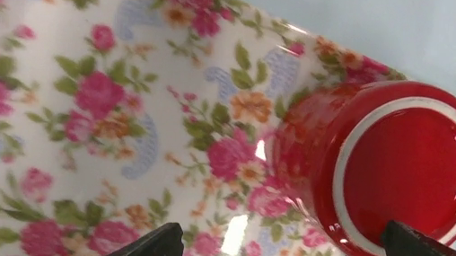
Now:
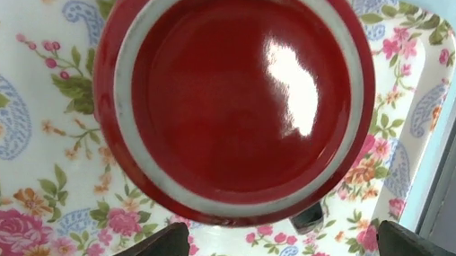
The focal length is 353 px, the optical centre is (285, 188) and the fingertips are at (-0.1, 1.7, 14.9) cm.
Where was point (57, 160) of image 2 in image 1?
[167, 184]
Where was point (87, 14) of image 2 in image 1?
[221, 77]
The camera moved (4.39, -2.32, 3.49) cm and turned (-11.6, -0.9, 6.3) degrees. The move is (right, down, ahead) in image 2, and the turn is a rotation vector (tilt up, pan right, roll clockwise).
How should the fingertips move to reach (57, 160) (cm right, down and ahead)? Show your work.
Match in image 1: (167, 184)
Lens distortion: small
Without the rotation = (167, 184) rotated by (11.6, 0.9, -6.3) degrees = (167, 125)
Shift in x = 167 − 57 = 110 px
Pixels from centre = 167 − 285 = -118 px
Depth = (focal length × move right − pixels from centre × move ahead) ÷ shift = (353 × 4.39 − (-118) × 3.49) ÷ 110 = (1549.67 − (-411.82)) ÷ 110 = 1961.49 ÷ 110 = 17.8 cm
Right of the camera ≈ -11.7 cm
Down from the camera ≈ -1.4 cm
From the fingertips = (right, down, depth) − fingertips = (-11.7, -1.4, 17.8) − (-0.1, 1.7, 14.9) = (-11.6, -3.1, 2.9) cm
Is that point where the fingertips would close? no
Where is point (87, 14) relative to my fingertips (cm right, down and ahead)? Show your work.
Match in image 1: (221, 77)
Lens distortion: small
Without the rotation = (221, 77) rotated by (11.6, 0.9, -6.3) degrees = (204, 1)
Shift in x = 204 − 87 = 117 px
Pixels from centre = 204 − 285 = -81 px
Depth = (focal length × move right − pixels from centre × move ahead) ÷ shift = (353 × 4.39 − (-81) × 3.49) ÷ 117 = (1549.67 − (-282.69)) ÷ 117 = 1832.36 ÷ 117 = 15.7 cm
Right of the camera ≈ -9.0 cm
Down from the camera ≈ -7.8 cm
From the fingertips = (right, down, depth) − fingertips = (-9.0, -7.8, 15.7) − (-0.1, 1.7, 14.9) = (-8.9, -9.5, 0.8) cm
Is that point where the fingertips would close? no
